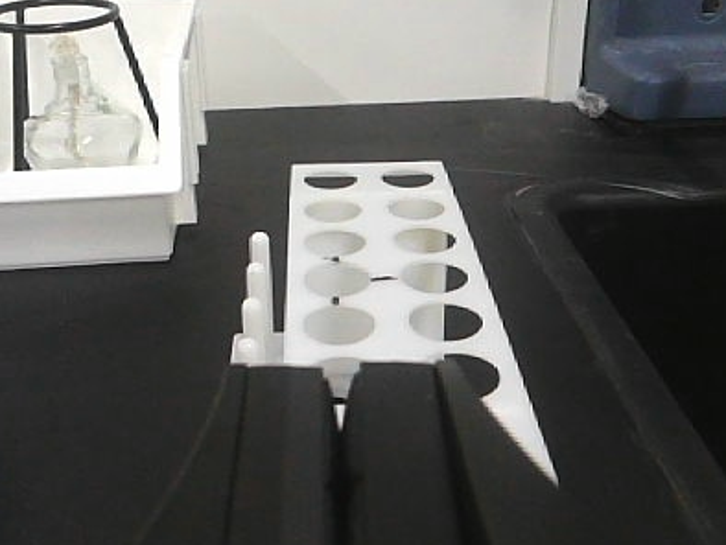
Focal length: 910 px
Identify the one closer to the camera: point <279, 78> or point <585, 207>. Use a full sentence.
Measured from the camera, the closer of point <279, 78> and point <585, 207> is point <585, 207>.
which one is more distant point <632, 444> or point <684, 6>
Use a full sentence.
As for point <632, 444> and point <684, 6>, the farther away is point <684, 6>.
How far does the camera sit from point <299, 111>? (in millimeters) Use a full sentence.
Seen from the camera, point <299, 111> lies at a depth of 762 millimetres.
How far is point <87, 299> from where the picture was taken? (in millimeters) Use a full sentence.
Seen from the camera, point <87, 299> lies at a depth of 494 millimetres.
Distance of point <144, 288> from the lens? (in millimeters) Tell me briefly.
Judging by eye, point <144, 288> is 504 millimetres from the camera.
